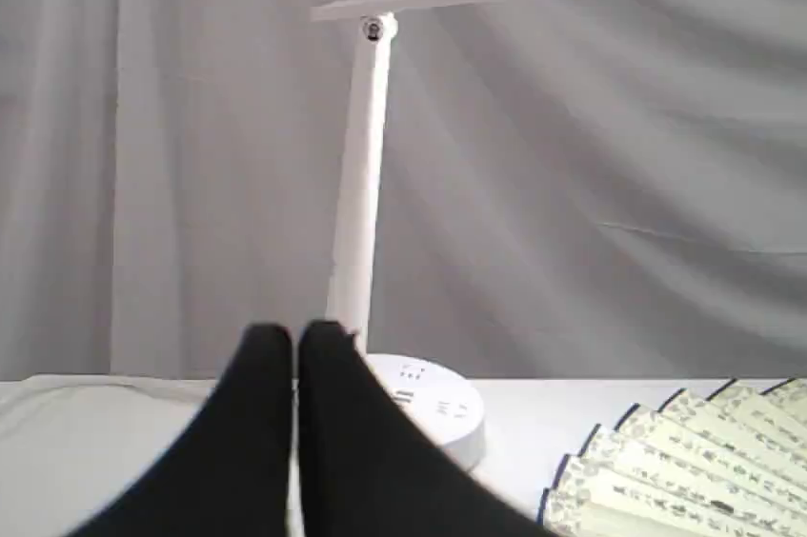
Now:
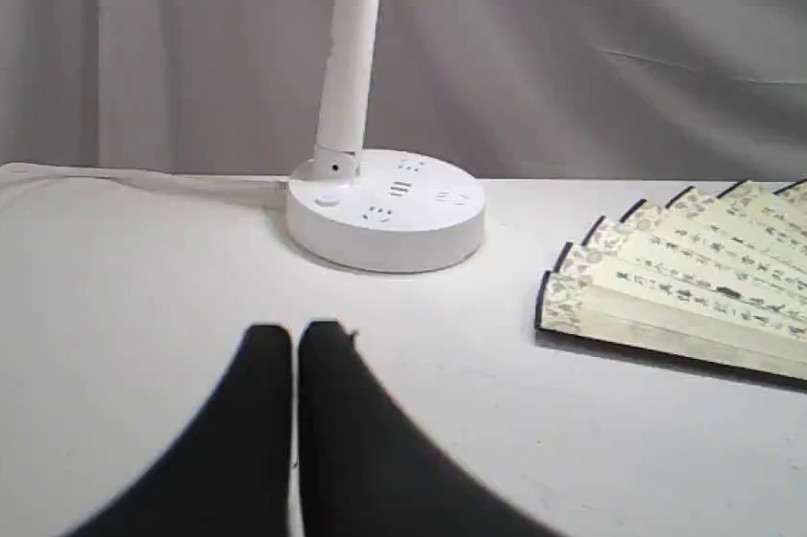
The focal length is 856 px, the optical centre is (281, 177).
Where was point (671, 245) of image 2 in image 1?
[664, 455]
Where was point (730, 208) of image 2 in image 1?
[720, 413]
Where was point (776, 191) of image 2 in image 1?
[764, 392]
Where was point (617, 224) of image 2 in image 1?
[612, 432]
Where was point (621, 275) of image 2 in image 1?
[618, 489]
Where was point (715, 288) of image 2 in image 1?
[708, 502]
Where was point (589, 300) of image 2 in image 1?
[587, 519]
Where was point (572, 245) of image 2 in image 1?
[569, 456]
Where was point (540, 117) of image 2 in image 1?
[544, 288]
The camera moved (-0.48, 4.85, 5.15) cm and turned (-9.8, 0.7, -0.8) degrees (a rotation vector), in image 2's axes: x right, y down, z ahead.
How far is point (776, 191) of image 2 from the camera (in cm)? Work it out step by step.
Same point in image 1: (764, 392)
Lens distortion: small
With the camera's turn undone = (764, 392) rotated by (9.8, -0.7, 0.8) degrees = (735, 247)
Shift in y = 247 - 191 = 56 px
Pixels from centre = 247 - 177 = 70 px
Depth = (focal length · move down - pixels from centre · move ahead) / shift = (856 · 4.85 - 70 · 5.15) / 56 = (4151.6 - 360.5) / 56 = 3791.1 / 56 = 67.7 cm
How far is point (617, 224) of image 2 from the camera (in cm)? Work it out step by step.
Same point in image 1: (612, 432)
Lens distortion: small
With the camera's turn undone = (612, 432) rotated by (9.8, -0.7, 0.8) degrees = (586, 282)
Shift in y = 282 - 224 = 58 px
Pixels from centre = 282 - 177 = 105 px
Depth = (focal length · move down - pixels from centre · move ahead) / shift = (856 · 4.85 - 105 · 5.15) / 58 = (4151.6 - 540.75) / 58 = 3610.85 / 58 = 62.3 cm
